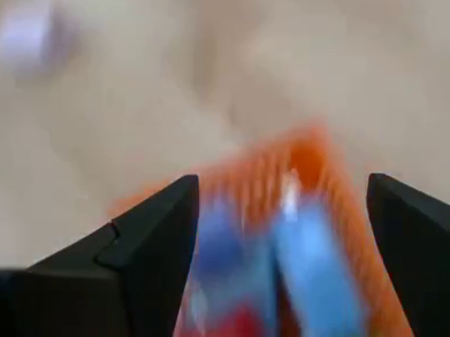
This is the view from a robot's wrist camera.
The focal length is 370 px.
From the hand camera, give the white charger block's vertical offset from the gripper centerline. Roughly is fine. Spell it out.
Answer: twenty-four millimetres up
Horizontal alignment with the white charger block requires moving which way, left or right?
Answer: left
Forward distance along the tool axis, fingertips to the white charger block? Roughly is fine. Spell it out.
Answer: one hundred ninety-two millimetres
